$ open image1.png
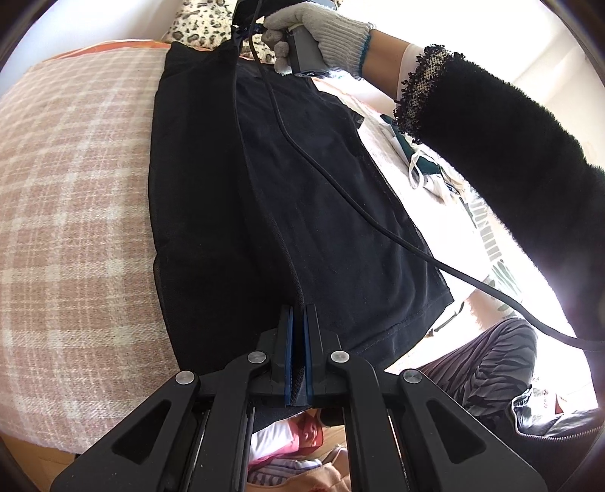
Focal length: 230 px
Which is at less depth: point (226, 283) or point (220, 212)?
point (226, 283)
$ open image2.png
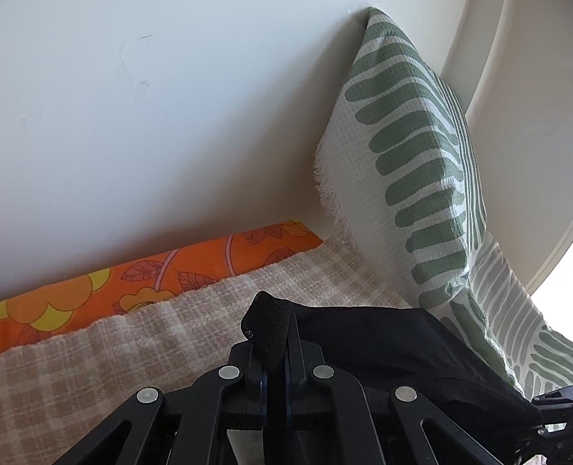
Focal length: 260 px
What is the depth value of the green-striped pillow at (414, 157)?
355mm
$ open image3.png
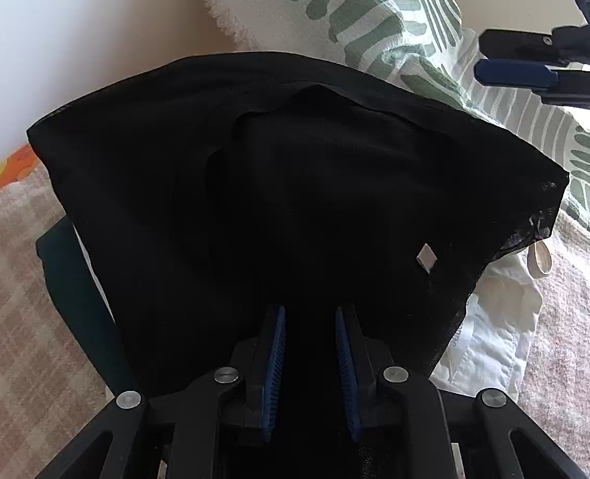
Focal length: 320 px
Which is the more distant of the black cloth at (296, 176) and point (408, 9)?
point (408, 9)
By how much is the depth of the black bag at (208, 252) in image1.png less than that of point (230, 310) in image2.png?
105mm
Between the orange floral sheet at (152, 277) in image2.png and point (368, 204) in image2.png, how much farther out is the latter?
147mm
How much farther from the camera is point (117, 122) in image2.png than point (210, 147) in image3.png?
95mm
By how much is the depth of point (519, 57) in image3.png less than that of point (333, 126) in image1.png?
188mm
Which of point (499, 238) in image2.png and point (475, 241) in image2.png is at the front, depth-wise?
point (475, 241) in image2.png
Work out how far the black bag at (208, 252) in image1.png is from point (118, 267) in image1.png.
61mm
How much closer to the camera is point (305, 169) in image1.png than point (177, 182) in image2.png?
90mm
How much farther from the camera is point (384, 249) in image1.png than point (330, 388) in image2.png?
168mm
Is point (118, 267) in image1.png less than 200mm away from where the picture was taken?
yes
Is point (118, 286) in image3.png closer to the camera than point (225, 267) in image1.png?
yes
